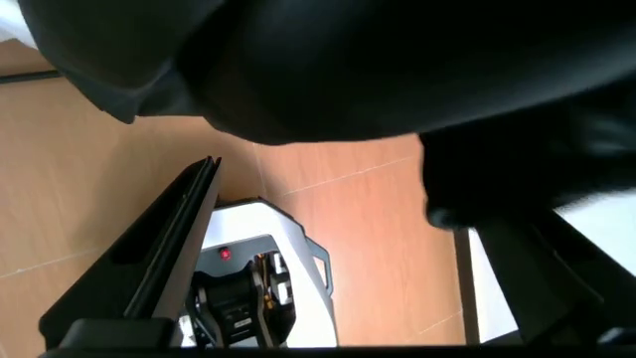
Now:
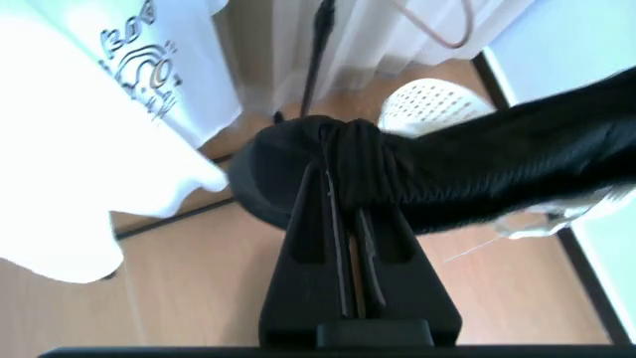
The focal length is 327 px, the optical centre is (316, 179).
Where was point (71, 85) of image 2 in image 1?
out of view
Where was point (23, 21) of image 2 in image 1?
out of view
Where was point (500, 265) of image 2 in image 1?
[388, 191]
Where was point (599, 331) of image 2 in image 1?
[450, 254]
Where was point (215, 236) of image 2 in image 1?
[59, 117]
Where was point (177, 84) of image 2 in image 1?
out of view
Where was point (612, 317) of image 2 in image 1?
[463, 244]
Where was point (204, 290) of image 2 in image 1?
[42, 185]
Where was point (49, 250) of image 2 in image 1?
out of view
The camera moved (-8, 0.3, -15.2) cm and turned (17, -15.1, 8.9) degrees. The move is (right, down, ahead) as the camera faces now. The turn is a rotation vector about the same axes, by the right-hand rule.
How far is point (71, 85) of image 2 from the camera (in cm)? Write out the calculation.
Match in image 1: out of view, so can't triangulate
Depth by eye ≈ 33.9 cm
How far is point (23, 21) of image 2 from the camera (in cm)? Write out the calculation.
Match in image 1: out of view, so can't triangulate
Depth by eye ≈ 27.3 cm
